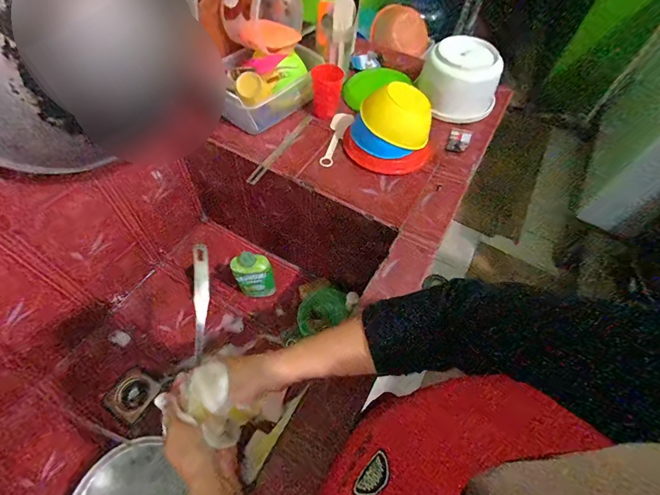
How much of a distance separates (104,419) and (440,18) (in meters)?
2.313

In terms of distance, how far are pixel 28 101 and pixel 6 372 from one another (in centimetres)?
62.7

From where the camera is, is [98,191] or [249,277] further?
[249,277]

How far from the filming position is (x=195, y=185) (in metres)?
0.972

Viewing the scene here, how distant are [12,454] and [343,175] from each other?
37.12 inches

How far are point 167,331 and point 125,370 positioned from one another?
138 millimetres

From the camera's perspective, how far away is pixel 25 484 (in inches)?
29.52

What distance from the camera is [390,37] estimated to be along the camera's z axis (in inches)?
50.64

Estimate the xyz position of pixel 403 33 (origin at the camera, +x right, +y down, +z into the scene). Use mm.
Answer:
(286, -837, 1330)

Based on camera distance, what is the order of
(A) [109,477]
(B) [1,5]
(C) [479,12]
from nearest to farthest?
(B) [1,5]
(A) [109,477]
(C) [479,12]

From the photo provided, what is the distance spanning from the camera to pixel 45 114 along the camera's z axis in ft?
1.513

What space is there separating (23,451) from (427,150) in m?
1.135

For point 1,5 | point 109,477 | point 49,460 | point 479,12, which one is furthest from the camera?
point 479,12

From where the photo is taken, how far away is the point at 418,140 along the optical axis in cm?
76.4

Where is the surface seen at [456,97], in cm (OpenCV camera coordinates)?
(32.8, -38.9, 89.0)

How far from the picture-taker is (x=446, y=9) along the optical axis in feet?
6.093

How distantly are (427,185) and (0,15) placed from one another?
719mm

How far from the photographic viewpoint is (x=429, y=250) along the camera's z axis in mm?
646

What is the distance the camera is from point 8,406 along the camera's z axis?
75.0 cm

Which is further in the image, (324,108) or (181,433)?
(324,108)

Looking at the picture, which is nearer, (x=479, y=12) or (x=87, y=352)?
(x=87, y=352)

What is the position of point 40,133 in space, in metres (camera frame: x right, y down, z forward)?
(-0.410, -0.162, 0.475)

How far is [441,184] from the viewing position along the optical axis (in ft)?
2.534
